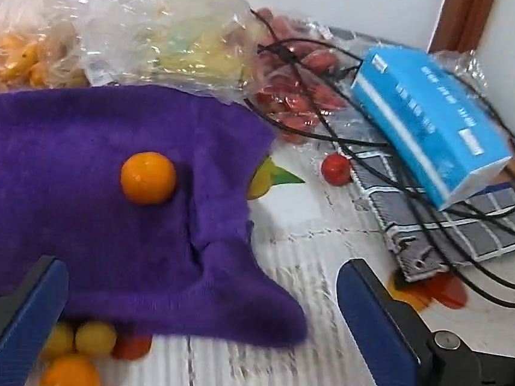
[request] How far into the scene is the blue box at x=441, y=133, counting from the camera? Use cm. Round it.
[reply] 25 cm or so.
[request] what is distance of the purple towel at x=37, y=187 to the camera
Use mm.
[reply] Somewhere near 288 mm.
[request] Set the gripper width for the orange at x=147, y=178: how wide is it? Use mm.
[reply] My estimate is 41 mm.
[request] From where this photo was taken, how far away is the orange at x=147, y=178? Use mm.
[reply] Somewhere near 265 mm.
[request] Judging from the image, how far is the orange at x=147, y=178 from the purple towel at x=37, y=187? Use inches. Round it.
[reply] Roughly 4 in.
